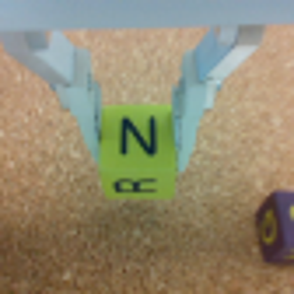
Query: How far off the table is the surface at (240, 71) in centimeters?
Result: 0.0cm
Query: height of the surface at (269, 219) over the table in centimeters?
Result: 2.1cm
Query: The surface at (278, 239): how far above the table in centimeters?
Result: 2.8cm
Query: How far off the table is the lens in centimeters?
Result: 22.8cm
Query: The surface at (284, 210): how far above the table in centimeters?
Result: 3.6cm
